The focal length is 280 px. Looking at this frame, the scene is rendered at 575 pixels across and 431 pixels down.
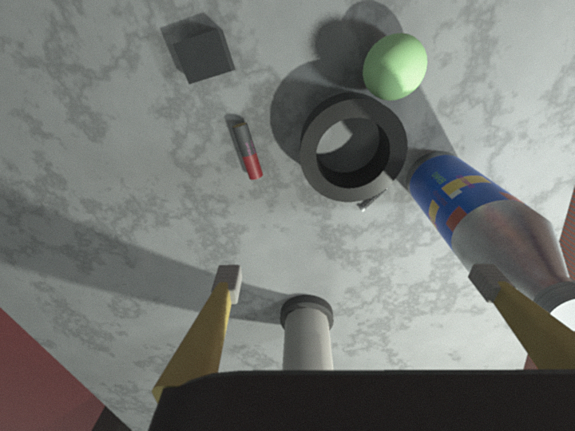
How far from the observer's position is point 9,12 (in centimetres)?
28.4

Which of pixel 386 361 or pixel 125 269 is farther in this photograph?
pixel 386 361

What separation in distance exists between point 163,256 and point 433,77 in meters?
0.427

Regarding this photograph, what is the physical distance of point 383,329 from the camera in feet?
1.635

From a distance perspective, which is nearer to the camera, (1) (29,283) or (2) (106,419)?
(1) (29,283)

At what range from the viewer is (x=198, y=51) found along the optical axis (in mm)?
275

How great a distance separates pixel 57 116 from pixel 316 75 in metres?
0.308

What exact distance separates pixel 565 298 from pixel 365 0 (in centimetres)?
28.5

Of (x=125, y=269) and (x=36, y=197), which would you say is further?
(x=125, y=269)

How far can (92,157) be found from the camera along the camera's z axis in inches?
14.14

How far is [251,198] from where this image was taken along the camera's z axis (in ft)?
1.241

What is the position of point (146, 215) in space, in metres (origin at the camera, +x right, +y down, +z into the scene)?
(-0.200, 0.001, 0.400)

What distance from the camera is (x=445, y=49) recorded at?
0.283 meters

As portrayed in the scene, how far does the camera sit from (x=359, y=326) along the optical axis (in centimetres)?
49.8

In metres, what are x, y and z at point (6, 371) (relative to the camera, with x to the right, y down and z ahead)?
(-1.926, 1.071, 1.934)

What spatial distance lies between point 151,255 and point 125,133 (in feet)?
0.613

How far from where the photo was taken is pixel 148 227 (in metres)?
0.411
